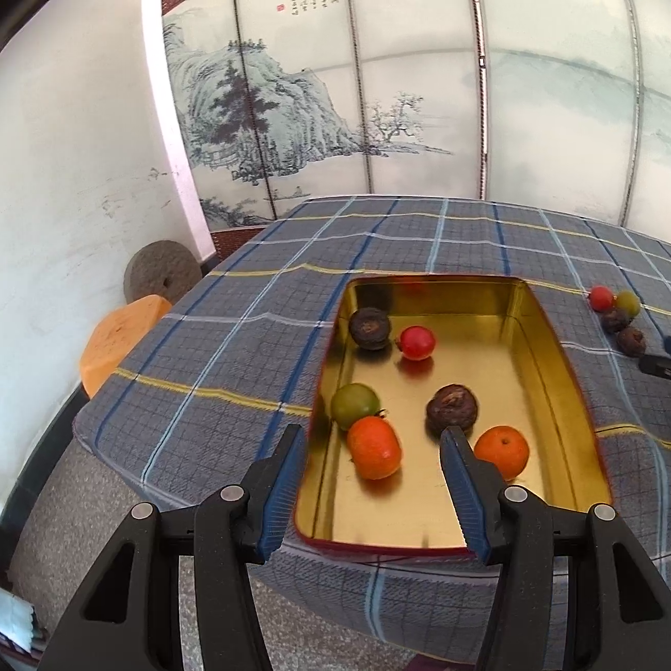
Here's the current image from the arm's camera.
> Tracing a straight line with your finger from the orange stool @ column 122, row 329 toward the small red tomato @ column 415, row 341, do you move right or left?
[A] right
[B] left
[A] right
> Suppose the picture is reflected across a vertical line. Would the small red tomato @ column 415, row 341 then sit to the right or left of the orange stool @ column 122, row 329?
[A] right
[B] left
[B] left
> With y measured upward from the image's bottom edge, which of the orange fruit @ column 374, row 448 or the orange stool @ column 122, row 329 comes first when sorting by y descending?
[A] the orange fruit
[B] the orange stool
[B] the orange stool
